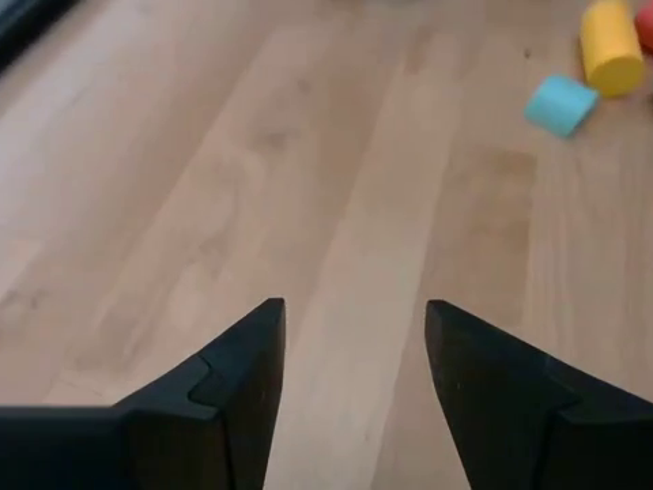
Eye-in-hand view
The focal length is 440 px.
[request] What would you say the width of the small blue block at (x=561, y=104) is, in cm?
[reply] 2.9 cm.
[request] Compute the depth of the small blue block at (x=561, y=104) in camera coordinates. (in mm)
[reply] 251 mm.
